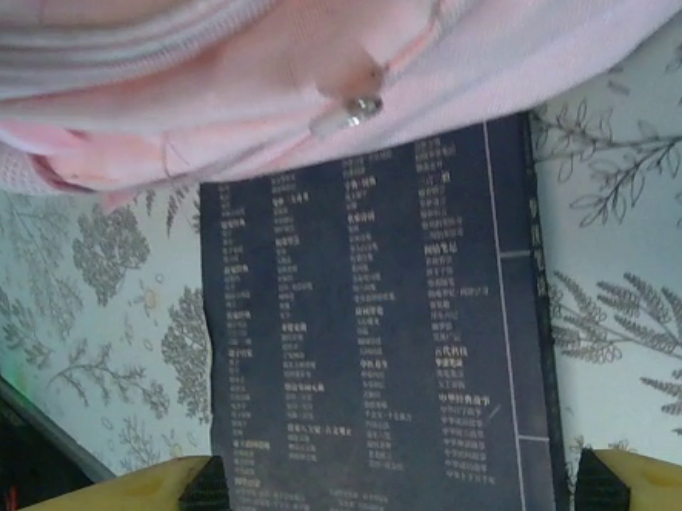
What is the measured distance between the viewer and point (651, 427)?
0.467ft

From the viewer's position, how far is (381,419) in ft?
0.621

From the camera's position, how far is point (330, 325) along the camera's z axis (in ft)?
0.661

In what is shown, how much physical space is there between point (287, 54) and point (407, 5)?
2.7cm

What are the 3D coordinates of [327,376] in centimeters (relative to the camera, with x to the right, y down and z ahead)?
(-0.4, 4.0, 20.3)

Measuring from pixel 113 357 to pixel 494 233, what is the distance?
0.231 m

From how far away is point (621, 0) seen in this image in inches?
4.63

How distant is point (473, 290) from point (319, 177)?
68 mm

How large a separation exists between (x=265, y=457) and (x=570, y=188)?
14.1cm

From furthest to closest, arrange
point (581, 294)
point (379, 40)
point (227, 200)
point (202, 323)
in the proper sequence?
point (202, 323), point (227, 200), point (581, 294), point (379, 40)

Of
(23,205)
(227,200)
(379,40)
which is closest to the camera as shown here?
(379,40)

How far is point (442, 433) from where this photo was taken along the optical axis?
6.89 inches

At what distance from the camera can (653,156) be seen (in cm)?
13.9

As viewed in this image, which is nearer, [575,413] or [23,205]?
[575,413]

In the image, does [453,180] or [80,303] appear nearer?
[453,180]

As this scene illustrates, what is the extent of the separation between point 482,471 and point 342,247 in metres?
0.081

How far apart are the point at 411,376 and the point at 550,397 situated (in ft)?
0.140

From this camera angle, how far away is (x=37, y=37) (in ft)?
0.497

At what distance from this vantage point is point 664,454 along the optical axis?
5.55 inches

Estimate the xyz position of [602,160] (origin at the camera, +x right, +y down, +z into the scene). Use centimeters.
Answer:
(6.6, -2.4, 14.7)

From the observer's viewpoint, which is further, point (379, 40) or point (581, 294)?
point (581, 294)

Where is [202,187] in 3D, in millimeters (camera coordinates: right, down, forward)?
(-53, -27, 239)

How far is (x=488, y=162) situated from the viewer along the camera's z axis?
0.162 m
